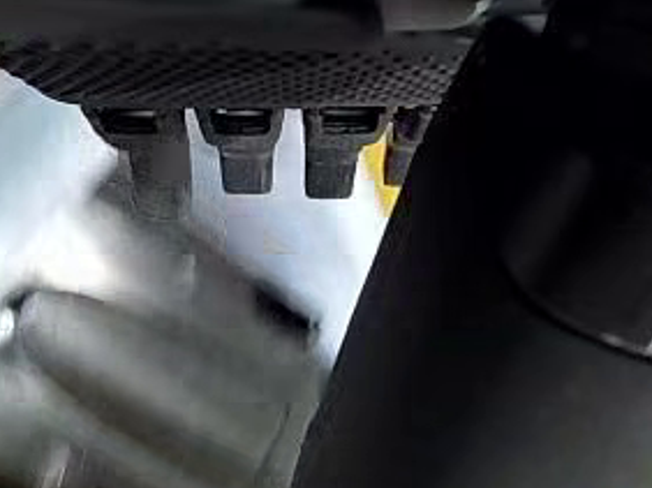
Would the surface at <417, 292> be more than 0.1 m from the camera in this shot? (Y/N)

N.

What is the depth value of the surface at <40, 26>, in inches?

2.5 in.

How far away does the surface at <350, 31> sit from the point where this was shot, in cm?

6.4 cm.

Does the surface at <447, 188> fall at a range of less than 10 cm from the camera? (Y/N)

Y.

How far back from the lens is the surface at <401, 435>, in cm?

6.8 cm.

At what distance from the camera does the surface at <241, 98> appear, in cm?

9.3 cm.

